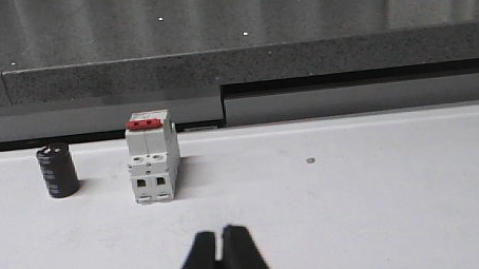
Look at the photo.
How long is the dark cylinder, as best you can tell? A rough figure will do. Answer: 5 cm.
